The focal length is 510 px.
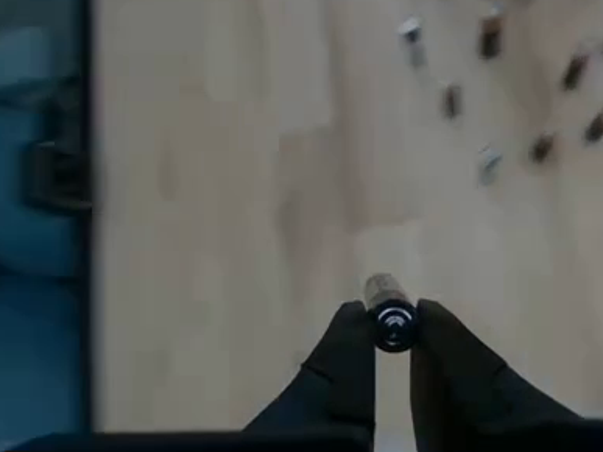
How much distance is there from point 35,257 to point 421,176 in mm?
307

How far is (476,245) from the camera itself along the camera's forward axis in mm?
305

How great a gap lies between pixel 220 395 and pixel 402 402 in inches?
4.75

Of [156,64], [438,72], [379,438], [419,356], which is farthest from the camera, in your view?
[156,64]

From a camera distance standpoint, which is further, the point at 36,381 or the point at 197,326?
the point at 36,381

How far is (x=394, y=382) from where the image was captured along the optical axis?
0.304m

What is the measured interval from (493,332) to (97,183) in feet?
1.012

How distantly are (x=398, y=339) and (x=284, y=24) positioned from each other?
0.332 meters

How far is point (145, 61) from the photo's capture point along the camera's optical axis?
1.351 ft

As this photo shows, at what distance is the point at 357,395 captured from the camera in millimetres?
65

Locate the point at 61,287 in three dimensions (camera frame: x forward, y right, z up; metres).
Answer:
(0.398, -0.183, -0.047)

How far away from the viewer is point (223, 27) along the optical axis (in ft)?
1.297

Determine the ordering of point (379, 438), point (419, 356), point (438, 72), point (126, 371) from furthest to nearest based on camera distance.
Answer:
1. point (126, 371)
2. point (438, 72)
3. point (379, 438)
4. point (419, 356)

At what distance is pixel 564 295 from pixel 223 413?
0.226 m

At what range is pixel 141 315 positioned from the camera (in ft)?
1.208

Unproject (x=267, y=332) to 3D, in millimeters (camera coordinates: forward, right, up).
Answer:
(336, -22, -71)

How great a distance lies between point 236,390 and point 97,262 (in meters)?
0.146

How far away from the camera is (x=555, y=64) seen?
31.1 cm

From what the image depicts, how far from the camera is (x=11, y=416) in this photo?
38.8cm

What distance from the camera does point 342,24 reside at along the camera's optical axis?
1.193 ft

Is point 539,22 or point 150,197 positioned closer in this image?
point 539,22

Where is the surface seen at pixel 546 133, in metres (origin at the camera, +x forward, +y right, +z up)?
(0.303, 0.151, 0.057)

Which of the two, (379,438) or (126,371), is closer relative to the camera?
(379,438)
